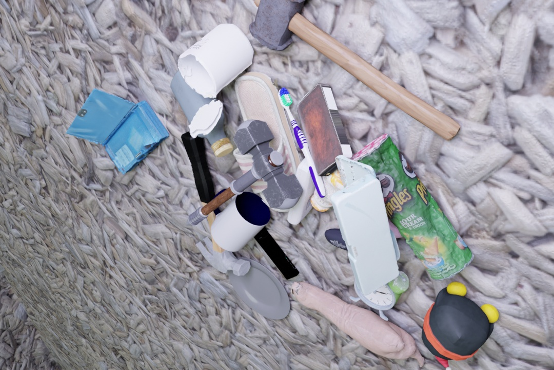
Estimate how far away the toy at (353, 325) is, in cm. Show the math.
Edges: (290, 286), (424, 361)
Actual size ≈ 29.6 cm
Size in pixels = √((424 - 290)² + (361 - 286)²) = 154 px
Focal length ≈ 470 px
Distance = focal length × actual size / size in pixels = 470 × 29.6 / 154 = 90.3 cm
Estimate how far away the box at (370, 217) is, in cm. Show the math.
Edges: (341, 155), (378, 289)
Actual size ≈ 19.8 cm
Size in pixels = √((378 - 341)² + (289 - 155)²) = 139 px
Distance = focal length × actual size / size in pixels = 470 × 19.8 / 139 = 66.9 cm
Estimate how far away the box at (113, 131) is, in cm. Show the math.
Edges: (84, 102), (152, 150)
Actual size ≈ 18.2 cm
Size in pixels = √((152 - 84)² + (150 - 102)²) = 83 px
Distance = focal length × actual size / size in pixels = 470 × 18.2 / 83 = 103.1 cm
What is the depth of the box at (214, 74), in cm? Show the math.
Edges: (246, 36), (190, 132)
Actual size ≈ 17.0 cm
Size in pixels = √((246 - 190)² + (132 - 36)²) = 111 px
Distance = focal length × actual size / size in pixels = 470 × 17.0 / 111 = 72.0 cm
